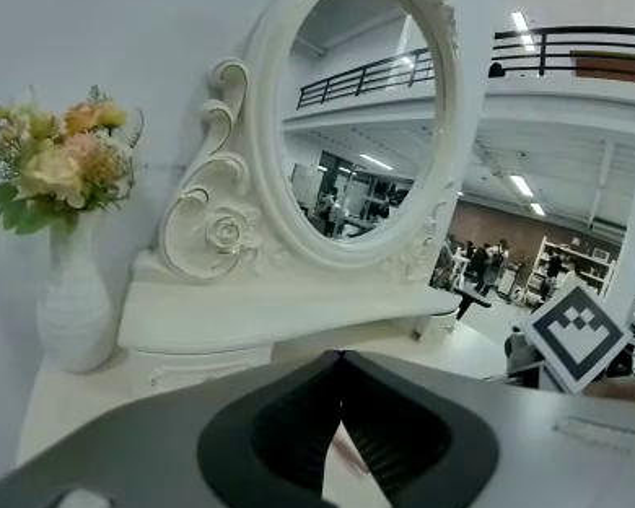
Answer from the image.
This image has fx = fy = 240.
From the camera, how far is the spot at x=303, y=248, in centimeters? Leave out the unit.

42.8

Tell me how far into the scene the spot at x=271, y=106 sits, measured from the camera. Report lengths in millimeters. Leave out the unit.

308

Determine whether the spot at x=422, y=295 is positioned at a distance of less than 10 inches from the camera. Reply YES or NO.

NO

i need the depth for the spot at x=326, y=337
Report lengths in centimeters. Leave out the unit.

49.1

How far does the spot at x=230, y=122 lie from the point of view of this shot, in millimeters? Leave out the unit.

295

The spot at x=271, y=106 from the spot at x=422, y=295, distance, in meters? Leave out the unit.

0.559

